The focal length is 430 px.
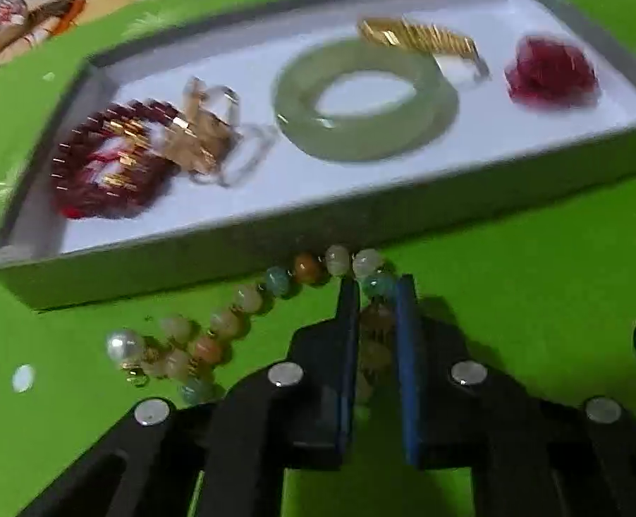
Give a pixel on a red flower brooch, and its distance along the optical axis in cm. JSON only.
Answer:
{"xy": [553, 73], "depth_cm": 16.2}

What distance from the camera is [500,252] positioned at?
14.0 centimetres

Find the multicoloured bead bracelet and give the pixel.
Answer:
[238, 306]

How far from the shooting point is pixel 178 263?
143 millimetres

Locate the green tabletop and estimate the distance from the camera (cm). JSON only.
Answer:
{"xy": [555, 285], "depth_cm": 12.9}

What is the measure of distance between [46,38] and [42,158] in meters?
0.988

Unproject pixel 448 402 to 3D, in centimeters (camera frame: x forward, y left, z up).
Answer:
(7.8, -2.4, -2.8)

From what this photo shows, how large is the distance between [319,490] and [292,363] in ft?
0.150

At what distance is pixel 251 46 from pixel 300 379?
0.740 ft

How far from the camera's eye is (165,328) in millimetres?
144

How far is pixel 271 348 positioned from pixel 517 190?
0.319 ft

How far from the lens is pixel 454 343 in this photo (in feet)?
0.303

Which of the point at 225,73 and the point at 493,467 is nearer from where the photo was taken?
the point at 493,467

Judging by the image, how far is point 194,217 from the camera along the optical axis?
6.87 inches

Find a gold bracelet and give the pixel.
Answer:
(415, 37)

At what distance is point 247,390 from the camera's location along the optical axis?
0.270 ft

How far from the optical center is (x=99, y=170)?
0.658 feet

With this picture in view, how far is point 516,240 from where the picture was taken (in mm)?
141

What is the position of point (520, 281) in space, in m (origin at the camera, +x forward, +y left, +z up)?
(0.132, -0.066, -0.009)

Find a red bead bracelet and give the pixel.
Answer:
(111, 164)

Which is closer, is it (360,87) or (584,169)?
(584,169)

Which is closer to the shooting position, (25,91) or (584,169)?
(584,169)

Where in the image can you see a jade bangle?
(365, 101)
